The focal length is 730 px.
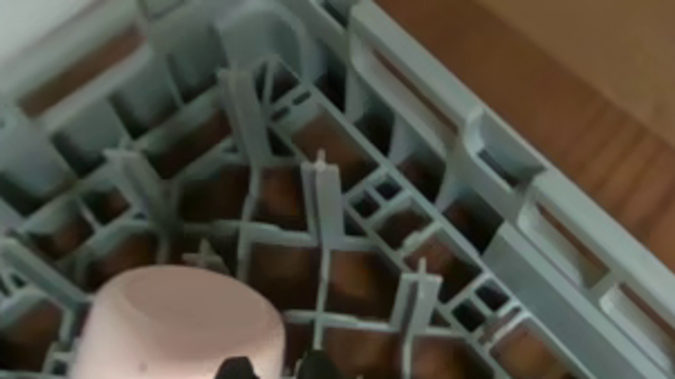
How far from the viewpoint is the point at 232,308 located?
0.215 meters

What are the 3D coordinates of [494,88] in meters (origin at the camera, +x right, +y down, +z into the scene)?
(0.081, -0.053, 0.383)

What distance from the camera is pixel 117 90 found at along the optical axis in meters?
0.324

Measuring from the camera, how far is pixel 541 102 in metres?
0.379

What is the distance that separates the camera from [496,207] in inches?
11.39

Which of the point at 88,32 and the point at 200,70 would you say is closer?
the point at 88,32

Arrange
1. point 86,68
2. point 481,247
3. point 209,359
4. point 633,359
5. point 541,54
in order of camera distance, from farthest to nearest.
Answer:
point 541,54
point 481,247
point 86,68
point 633,359
point 209,359

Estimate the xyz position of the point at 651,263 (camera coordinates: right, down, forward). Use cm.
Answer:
(9.9, 2.3, 24.0)

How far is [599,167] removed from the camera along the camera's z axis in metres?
0.365

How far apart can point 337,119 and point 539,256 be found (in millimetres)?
120

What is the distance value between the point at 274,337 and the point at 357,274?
129 mm

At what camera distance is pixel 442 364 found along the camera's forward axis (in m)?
0.326

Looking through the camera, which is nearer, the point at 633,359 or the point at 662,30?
the point at 633,359

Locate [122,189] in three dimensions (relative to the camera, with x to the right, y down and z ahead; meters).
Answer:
(-0.107, 0.000, 0.355)

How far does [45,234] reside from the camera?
0.349 metres

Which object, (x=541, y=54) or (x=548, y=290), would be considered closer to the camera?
(x=548, y=290)

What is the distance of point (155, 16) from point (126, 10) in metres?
0.020

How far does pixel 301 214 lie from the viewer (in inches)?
13.90

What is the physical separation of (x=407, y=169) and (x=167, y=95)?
0.401ft

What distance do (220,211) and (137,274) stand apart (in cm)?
13.6

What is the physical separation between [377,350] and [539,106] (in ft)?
0.494

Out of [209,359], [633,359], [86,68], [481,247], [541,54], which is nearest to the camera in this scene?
[209,359]

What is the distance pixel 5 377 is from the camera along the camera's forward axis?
31.3 cm
